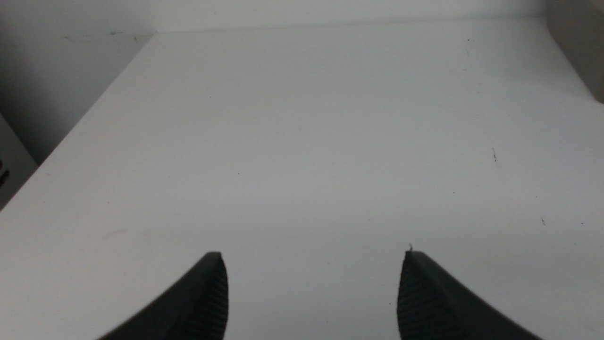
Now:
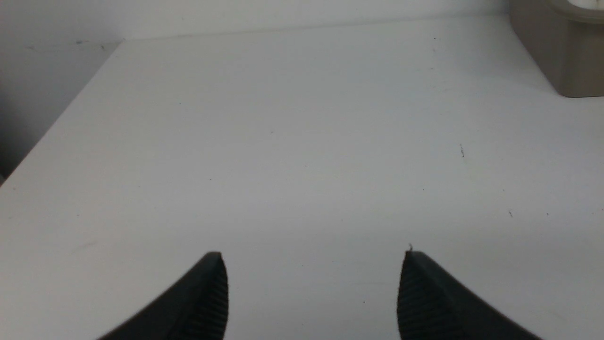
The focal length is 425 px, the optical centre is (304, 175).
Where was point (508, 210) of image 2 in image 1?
[540, 218]
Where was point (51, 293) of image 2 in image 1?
[77, 276]
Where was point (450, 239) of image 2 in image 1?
[478, 244]
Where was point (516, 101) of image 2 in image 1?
[552, 106]
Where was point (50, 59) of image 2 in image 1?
[84, 49]
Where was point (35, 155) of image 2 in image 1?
[67, 142]
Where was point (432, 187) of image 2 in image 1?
[460, 190]
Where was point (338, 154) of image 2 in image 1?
[365, 153]
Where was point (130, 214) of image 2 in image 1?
[156, 203]
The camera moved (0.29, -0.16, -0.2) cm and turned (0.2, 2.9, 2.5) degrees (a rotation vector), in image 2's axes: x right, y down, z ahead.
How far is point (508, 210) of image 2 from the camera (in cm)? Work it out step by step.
Same point in image 1: (540, 218)
Lens distortion: small
Corrected for the turn = (540, 218) rotated by (-0.2, -2.9, -2.5) degrees = (514, 209)
Shift in x = 514 - 508 = 6 px, too small to triangulate
Depth by eye ≈ 29.1 cm
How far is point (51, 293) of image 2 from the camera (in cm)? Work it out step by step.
Same point in image 1: (77, 276)
Lens distortion: small
Corrected for the turn = (77, 276) rotated by (-0.2, -2.9, -2.5) degrees = (53, 291)
Shift in x = 53 - 51 = 2 px, too small to triangulate
Depth by eye ≈ 27.0 cm
